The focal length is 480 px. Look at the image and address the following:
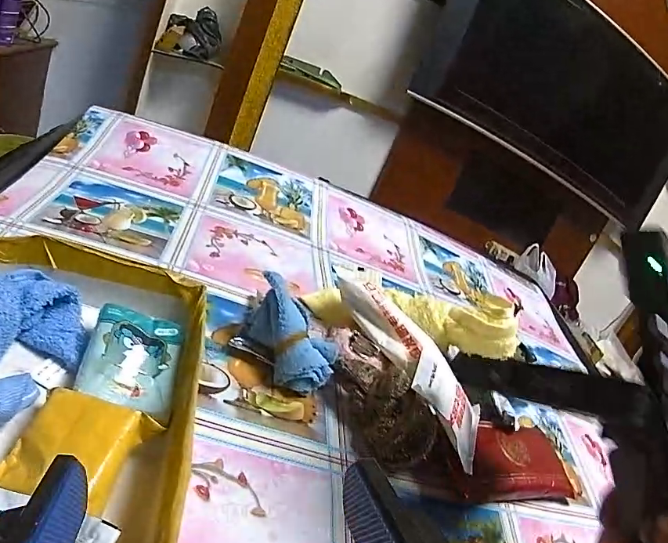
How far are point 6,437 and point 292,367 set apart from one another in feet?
0.588

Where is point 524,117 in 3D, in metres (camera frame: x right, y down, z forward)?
(0.701, -0.560, 1.585)

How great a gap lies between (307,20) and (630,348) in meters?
2.144

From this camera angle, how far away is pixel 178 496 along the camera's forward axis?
6.41 inches

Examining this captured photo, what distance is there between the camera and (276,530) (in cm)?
22.2

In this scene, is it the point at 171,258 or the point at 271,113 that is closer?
the point at 171,258

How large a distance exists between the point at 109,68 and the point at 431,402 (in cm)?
164.7

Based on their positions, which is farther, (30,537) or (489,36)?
(489,36)

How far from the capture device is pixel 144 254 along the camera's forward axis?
384 mm

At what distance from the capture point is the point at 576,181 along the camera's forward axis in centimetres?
172.8

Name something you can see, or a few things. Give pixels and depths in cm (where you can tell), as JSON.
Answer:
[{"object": "yellow packet", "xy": [71, 450]}, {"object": "TV", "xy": [557, 66], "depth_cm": 149.5}, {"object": "teal pouch", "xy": [130, 352], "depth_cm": 25.0}, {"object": "yellow-rimmed box", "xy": [177, 419], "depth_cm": 21.3}]

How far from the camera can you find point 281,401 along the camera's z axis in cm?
30.9

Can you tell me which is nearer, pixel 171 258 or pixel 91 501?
pixel 91 501

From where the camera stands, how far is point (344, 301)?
371 mm

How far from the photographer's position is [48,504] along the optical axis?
75 millimetres

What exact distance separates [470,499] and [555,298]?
189.0 cm

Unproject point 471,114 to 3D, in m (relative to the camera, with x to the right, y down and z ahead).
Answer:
(0.492, -0.541, 1.568)

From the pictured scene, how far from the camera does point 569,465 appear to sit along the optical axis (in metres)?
0.411
